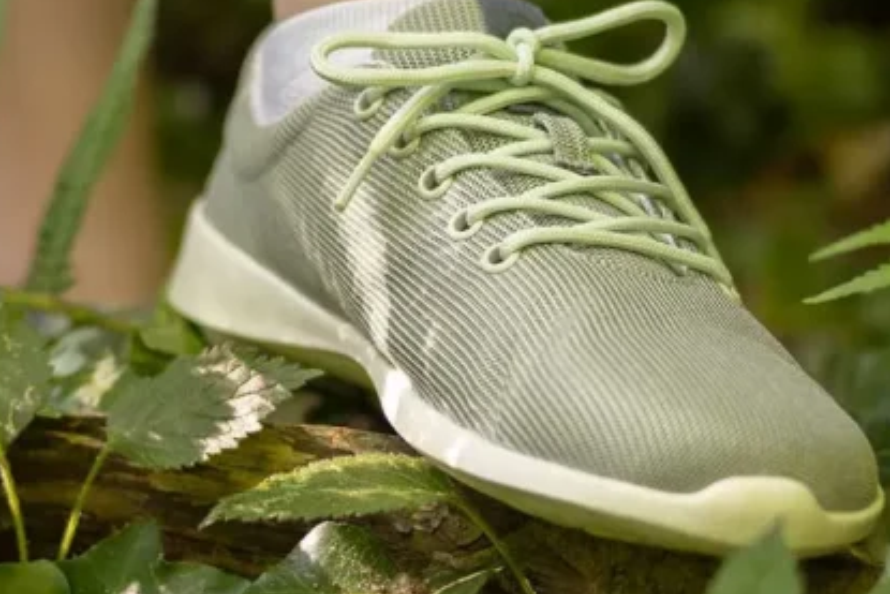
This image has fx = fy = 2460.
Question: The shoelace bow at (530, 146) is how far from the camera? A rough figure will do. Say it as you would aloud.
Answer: Seven hundred four millimetres.

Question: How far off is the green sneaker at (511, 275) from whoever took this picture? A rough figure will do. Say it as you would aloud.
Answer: Six hundred seventy-six millimetres.

